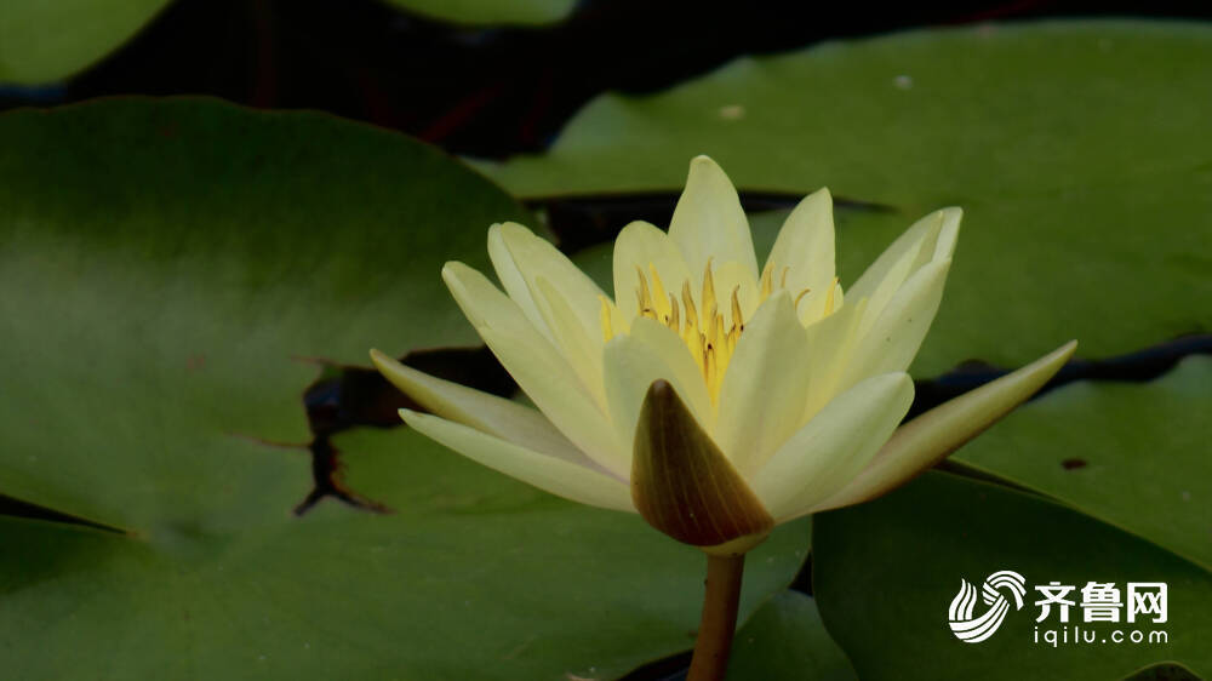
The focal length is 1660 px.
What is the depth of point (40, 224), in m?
0.359
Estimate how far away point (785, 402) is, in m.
0.252
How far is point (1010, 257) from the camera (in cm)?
38.5
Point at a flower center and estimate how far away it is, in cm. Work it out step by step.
Location: (703, 316)
Edges: (601, 319), (832, 309)
Size in pixels = √((832 − 601)² + (319 − 309)²) = 231 px
Actual size ≈ 3.7 cm
Depth = focal length × actual size / size in pixels = 1660 × 3.7 / 231 = 26.6 cm
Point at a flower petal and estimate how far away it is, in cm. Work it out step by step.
Location: (948, 430)
Edges: (817, 508), (1076, 345)
Size in pixels = √((1076 − 817)² + (508 − 345)²) = 306 px
Actual size ≈ 4.7 cm
Depth = focal length × actual size / size in pixels = 1660 × 4.7 / 306 = 25.5 cm
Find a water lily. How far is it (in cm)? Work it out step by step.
Location: (707, 370)
Edges: (387, 375), (1070, 350)
Size in pixels = √((1070 − 387)² + (375 − 350)²) = 683 px
Actual size ≈ 10.7 cm
Depth = focal length × actual size / size in pixels = 1660 × 10.7 / 683 = 26.0 cm
